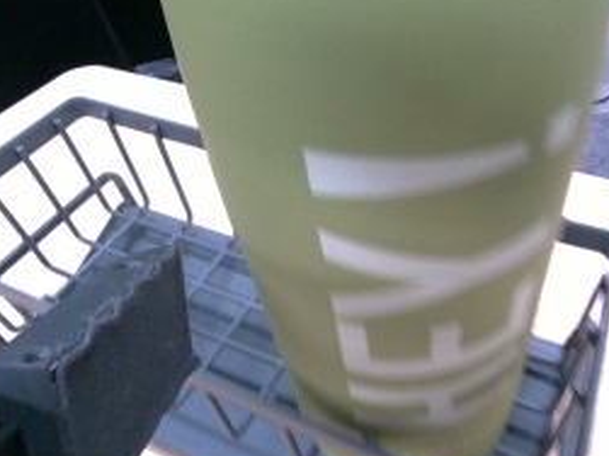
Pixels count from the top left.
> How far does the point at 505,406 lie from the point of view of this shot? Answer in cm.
13.6
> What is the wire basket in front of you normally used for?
Holding and carrying items
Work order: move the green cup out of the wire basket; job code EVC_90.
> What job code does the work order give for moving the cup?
EVC_90
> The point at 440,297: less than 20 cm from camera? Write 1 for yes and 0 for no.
1
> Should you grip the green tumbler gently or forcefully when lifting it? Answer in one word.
Gently
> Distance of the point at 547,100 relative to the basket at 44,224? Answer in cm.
23.9
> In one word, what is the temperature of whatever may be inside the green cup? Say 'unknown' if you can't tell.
Unknown
